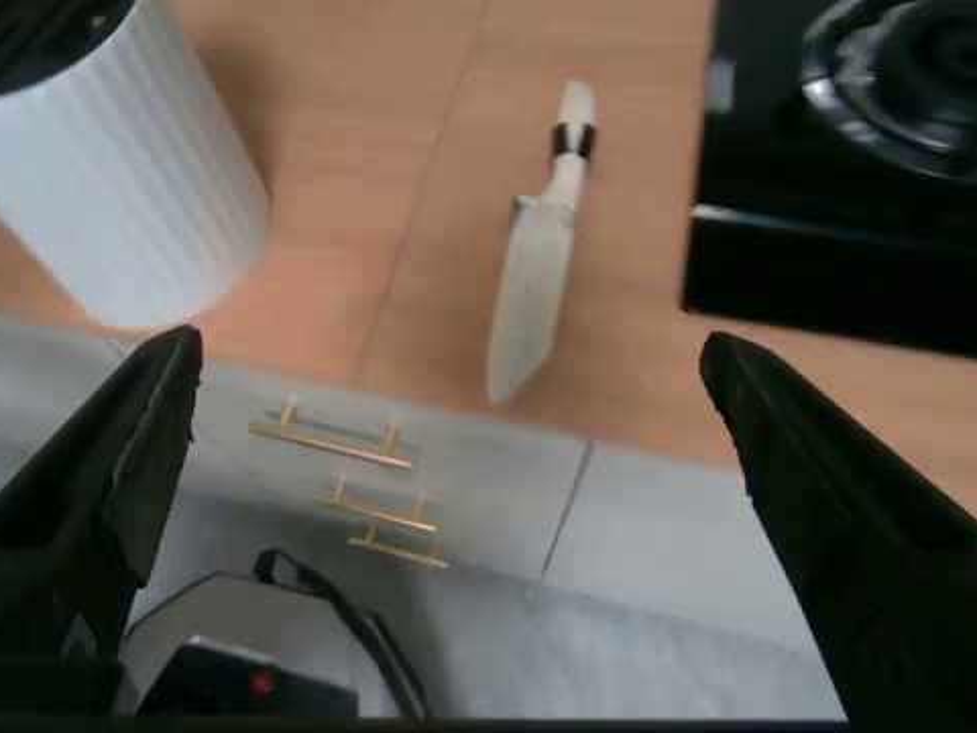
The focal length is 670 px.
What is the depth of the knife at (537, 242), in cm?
42.5
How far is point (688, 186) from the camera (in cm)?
43.6
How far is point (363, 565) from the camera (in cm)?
111.1
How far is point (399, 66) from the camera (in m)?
0.513
